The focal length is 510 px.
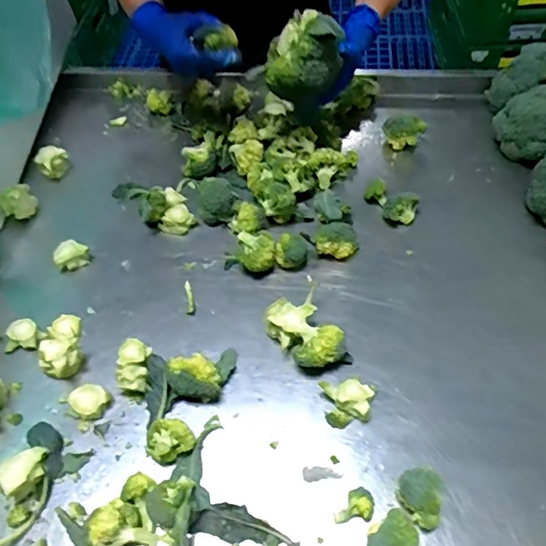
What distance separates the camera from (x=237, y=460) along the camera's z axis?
0.60 m

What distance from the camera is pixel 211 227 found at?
819 millimetres

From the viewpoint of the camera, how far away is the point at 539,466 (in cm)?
58.4

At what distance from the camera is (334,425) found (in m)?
0.62

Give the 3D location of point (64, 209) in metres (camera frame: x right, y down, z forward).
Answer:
(-0.339, -0.103, 0.839)

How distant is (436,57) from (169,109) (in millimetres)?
1304

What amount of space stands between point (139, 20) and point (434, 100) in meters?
0.53

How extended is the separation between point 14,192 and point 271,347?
471 mm

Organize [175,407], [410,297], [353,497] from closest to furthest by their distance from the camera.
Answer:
[353,497] < [175,407] < [410,297]

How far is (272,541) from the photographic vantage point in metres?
0.54

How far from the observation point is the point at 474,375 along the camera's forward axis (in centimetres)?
65.4

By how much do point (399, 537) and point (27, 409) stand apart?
479 millimetres

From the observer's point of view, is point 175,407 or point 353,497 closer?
point 353,497

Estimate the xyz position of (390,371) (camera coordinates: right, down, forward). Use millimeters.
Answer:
(153, 129, 662)

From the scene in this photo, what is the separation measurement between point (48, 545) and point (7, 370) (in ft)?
0.81

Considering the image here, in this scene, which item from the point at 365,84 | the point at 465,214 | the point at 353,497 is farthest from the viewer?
the point at 365,84

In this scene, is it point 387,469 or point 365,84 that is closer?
point 387,469

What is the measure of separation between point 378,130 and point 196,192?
1.170 feet

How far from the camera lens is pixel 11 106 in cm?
78.4

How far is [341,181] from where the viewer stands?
2.781 feet

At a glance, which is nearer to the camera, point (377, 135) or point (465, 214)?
point (465, 214)

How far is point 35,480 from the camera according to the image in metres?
0.57

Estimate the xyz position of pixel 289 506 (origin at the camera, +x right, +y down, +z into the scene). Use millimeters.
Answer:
(18, 263, 565)
